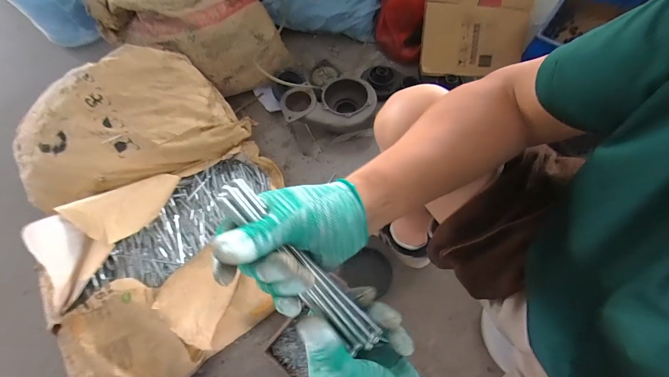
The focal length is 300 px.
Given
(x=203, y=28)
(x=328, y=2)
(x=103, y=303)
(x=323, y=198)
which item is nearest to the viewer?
(x=323, y=198)

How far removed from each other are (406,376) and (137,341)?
0.697 m

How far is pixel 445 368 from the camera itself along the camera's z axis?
712mm

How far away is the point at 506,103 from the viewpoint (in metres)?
0.317

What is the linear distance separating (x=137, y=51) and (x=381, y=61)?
72.8cm

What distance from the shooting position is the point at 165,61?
0.795 meters

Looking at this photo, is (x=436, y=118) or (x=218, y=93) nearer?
(x=436, y=118)

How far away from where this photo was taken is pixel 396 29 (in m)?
1.090

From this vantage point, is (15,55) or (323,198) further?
(15,55)

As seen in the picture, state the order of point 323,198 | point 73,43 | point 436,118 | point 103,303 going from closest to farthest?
point 323,198, point 436,118, point 103,303, point 73,43

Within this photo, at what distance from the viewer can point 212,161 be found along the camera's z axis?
0.865 m

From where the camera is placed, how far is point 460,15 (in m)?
0.917

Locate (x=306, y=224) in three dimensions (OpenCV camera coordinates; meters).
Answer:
(-0.022, 0.029, 0.241)

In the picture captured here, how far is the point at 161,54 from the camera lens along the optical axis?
2.583 ft

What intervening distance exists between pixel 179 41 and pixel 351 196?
2.697 ft

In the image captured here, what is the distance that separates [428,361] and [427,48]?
86.1 cm

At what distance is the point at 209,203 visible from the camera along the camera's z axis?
0.849 m

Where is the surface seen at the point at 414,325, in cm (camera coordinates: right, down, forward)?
(20.0, 34.2, 75.2)

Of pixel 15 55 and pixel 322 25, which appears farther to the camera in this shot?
pixel 15 55

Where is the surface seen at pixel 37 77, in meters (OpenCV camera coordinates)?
(-1.180, -0.438, 1.196)

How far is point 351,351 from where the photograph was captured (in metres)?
0.284

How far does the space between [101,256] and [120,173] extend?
211mm

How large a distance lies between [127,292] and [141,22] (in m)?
0.716
